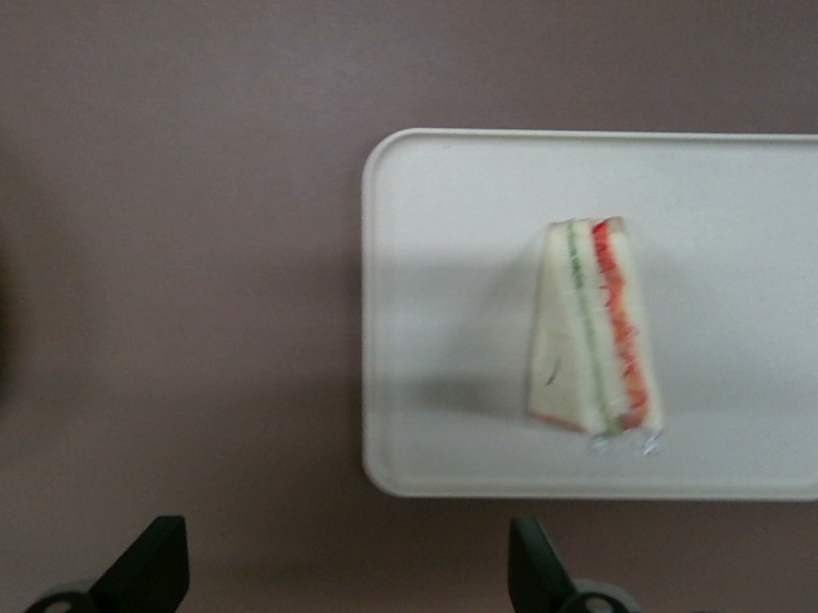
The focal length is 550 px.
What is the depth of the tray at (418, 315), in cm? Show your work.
Physical size: about 27.0 cm
Edges: (601, 498), (605, 132)
Size in the image = sqrt((605 - 601)^2 + (498 - 132)^2) = 366 px
Distance from the camera = focal length * physical size / size in the image = 550 * 27.0 / 366 = 40.6 cm
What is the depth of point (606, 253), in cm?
34.7
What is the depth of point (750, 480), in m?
0.428
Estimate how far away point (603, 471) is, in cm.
42.6
